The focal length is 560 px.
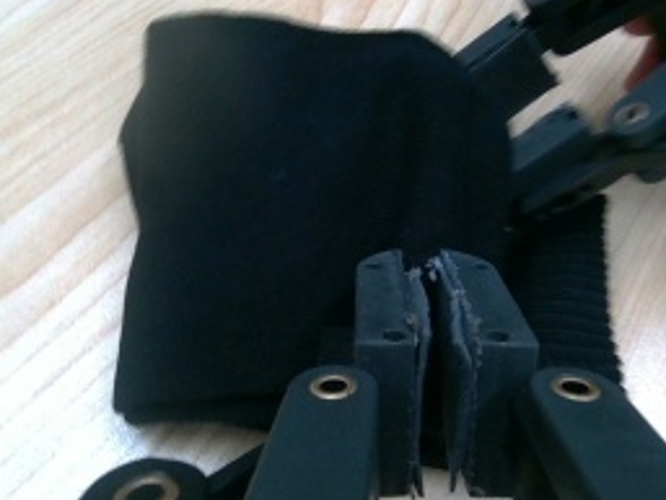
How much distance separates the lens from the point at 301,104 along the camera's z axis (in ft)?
0.359

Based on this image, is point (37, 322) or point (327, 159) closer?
point (327, 159)

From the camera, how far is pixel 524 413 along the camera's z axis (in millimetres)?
69

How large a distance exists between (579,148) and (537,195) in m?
0.018

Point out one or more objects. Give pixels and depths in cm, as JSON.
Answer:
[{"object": "cloth", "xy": [294, 174], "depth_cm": 10.4}]

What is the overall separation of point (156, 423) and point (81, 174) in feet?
0.289

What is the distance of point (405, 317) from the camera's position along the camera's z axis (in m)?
0.082

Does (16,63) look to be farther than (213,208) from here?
Yes

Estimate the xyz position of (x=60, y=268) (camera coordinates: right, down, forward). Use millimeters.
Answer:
(-69, 5, 147)

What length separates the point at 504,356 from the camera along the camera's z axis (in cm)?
7.3

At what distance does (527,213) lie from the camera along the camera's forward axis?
0.118 m

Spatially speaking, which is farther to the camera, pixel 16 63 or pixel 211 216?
pixel 16 63

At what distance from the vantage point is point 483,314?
80 mm

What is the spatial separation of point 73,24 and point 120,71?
1.30 inches

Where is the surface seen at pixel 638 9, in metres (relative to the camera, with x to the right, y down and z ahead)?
(0.075, -0.059, 0.135)

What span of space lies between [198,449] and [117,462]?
26 millimetres

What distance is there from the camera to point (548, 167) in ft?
0.354

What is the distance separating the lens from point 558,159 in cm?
10.6
